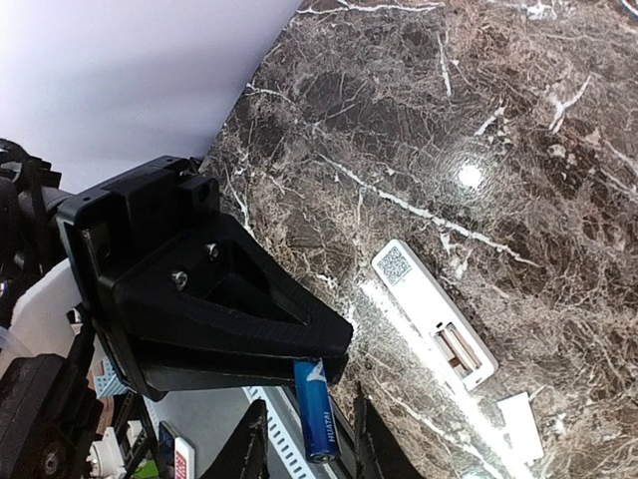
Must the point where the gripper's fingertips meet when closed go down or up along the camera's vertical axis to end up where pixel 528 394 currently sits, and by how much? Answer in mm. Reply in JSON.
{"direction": "down", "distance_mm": 72}

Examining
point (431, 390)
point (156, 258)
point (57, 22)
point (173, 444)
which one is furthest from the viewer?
point (173, 444)

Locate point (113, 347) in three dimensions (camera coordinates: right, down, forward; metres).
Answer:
(-0.082, 0.045, 0.122)

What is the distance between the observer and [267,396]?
1.340 ft

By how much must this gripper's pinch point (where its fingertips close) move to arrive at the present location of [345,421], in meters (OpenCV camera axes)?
(0.038, 0.141, 0.235)

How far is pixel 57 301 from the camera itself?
0.333 ft

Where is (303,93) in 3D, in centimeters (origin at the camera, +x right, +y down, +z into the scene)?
(-0.9, -20.8, 45.3)

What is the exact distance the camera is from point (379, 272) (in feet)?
1.018

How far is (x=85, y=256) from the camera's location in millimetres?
102

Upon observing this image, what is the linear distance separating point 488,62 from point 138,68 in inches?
20.66

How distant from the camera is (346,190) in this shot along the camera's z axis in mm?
377

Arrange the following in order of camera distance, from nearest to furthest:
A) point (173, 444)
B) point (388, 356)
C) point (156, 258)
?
point (156, 258)
point (388, 356)
point (173, 444)

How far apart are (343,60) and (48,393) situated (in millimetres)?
458

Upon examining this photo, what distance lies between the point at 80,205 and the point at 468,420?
0.310 metres

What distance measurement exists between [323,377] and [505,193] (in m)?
0.238

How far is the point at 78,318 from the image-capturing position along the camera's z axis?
0.112 meters

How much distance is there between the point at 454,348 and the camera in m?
0.252

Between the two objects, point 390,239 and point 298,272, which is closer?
point 390,239

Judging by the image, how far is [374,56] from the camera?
37.5cm

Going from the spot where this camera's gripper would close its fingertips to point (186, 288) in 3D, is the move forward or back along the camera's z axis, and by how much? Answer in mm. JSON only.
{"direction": "forward", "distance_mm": 23}

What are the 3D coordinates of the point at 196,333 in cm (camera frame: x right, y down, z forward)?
(-3.7, 3.0, 10.4)

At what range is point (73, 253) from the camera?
0.101m

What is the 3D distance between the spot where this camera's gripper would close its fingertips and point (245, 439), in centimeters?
2.9

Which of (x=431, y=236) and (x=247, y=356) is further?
(x=431, y=236)

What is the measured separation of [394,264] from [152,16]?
0.529 metres

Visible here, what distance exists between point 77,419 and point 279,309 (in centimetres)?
8.9
